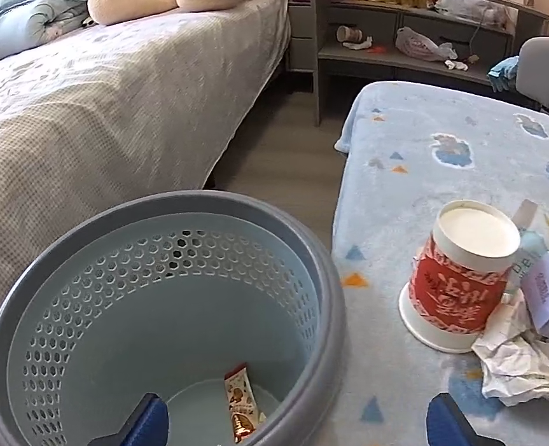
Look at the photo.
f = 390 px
> camera to the spot at (548, 322) longer than camera to the spot at (223, 270)?
nope
> Find the real distance, not the image one, between the spot at (459, 224) and the spot at (457, 370). Answer in a sentence.
The distance from the spot at (459, 224) to the spot at (457, 370) is 9.4 cm.
> ok so the spot at (424, 2) and the spot at (44, 163), which one is further away from the camera in this shot
Answer in a sentence.
Of the spot at (424, 2) and the spot at (44, 163), the one with the larger depth is the spot at (424, 2).
> If you measured straight from the spot at (548, 322) to the spot at (524, 210) with a ruler, what would you get? Answer in a sentence.
The distance from the spot at (548, 322) to the spot at (524, 210) is 8.1 cm.
